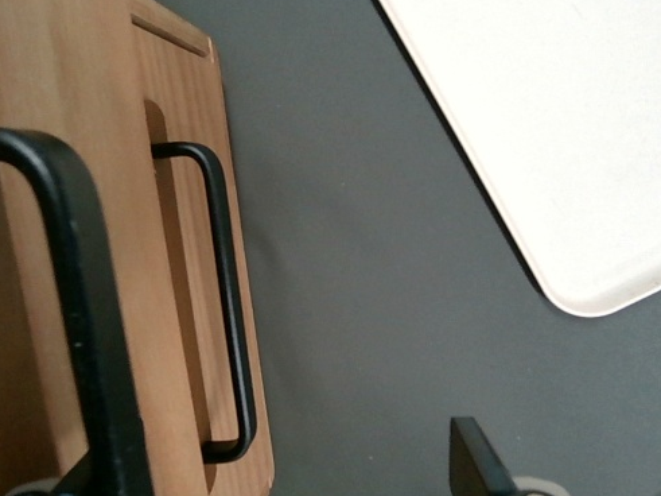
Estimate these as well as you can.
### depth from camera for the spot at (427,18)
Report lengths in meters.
0.344

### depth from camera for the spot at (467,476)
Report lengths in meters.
0.118

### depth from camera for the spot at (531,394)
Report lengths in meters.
0.384

